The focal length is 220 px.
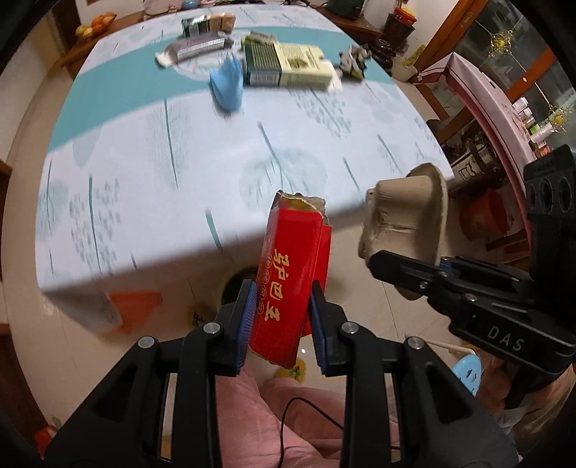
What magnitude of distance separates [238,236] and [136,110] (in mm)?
239

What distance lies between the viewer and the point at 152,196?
206 millimetres

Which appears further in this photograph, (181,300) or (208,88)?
(181,300)

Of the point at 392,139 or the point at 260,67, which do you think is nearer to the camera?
the point at 260,67

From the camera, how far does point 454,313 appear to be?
6.6 centimetres

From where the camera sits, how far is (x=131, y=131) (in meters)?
0.221

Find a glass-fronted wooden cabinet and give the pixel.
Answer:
(503, 53)

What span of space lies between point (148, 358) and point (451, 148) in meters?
1.698

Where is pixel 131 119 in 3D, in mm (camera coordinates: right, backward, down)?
(-207, -226, -148)

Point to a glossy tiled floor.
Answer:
(53, 342)

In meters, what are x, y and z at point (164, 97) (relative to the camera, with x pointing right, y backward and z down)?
(-0.168, -0.245, -0.186)

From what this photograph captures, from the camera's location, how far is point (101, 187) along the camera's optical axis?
7.70 inches

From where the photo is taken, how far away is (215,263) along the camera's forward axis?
24.3 centimetres

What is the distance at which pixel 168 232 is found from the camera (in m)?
0.200

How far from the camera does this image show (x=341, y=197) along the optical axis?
0.248 metres

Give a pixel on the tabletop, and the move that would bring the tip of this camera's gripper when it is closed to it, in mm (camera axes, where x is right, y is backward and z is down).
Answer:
(151,173), offset (-145, -81, -96)

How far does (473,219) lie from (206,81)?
1.635 metres

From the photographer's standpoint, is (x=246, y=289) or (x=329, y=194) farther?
(x=329, y=194)

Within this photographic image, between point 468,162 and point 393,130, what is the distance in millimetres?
1216

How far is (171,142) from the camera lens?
0.226 m
